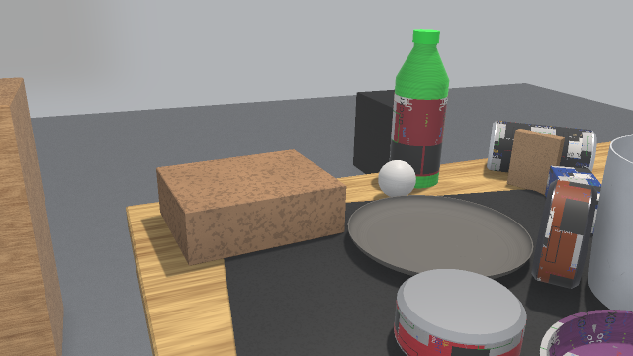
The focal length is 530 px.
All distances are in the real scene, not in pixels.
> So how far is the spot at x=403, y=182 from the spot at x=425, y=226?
6.9 centimeters
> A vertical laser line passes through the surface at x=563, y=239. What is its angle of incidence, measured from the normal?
73°
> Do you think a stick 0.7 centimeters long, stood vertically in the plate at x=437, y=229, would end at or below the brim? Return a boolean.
true
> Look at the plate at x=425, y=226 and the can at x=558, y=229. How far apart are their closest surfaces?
0.4 centimeters
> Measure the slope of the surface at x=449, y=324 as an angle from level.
1°
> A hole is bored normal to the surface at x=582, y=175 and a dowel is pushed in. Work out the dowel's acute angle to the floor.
90°
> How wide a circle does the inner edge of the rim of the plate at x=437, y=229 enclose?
16.6 centimeters
